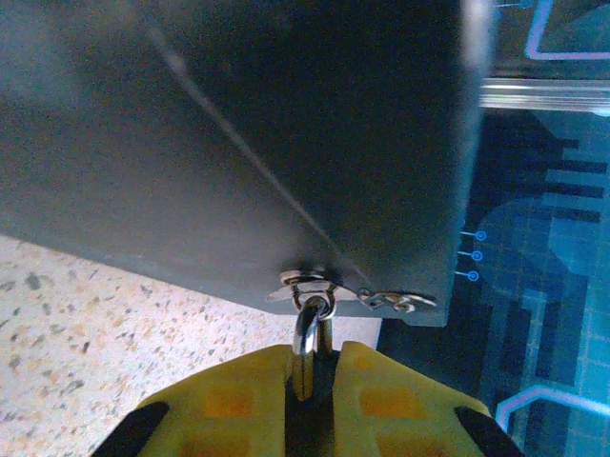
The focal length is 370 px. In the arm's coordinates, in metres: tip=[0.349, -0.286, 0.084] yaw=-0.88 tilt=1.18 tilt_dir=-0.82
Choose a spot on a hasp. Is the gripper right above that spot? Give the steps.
Hasp: pixel (310, 283)
Spot straight below the gripper: (106, 300)
Gap right in the picture ~ 0.005 m
Gap up in the picture ~ 0.020 m
Picture right, in the arm's axes = (cos(yaw), sin(yaw)) = (cos(-0.88), sin(-0.88)) = (0.637, -0.771)
Picture up, in the arm's axes = (-sin(yaw), cos(yaw)) = (0.771, 0.637)
Move = gap right * picture right + gap up * picture up = 0.005 * (0.637, -0.771) + 0.020 * (0.771, 0.637) = (0.019, 0.009) m
Target = tip + move = (0.349, -0.286) + (0.019, 0.009) = (0.368, -0.277) m
Distance to move = sqrt(0.019**2 + 0.009**2) = 0.021 m
Lined up (within 0.02 m)? 0.021 >= 0.02, so no
